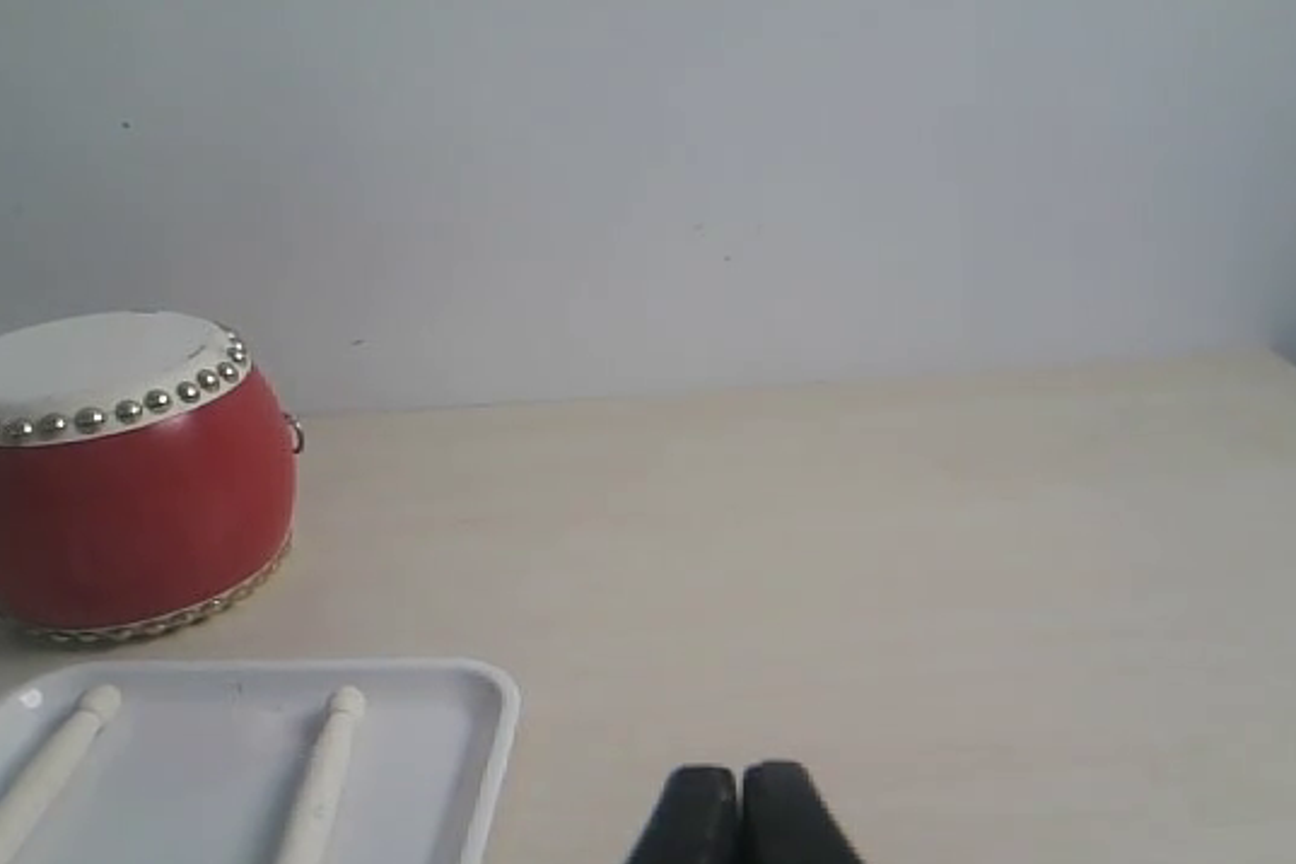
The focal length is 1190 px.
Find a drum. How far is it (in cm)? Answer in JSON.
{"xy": [126, 447], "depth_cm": 44.5}
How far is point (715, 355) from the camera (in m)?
0.682
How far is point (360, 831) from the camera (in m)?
0.388
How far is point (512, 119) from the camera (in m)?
0.605
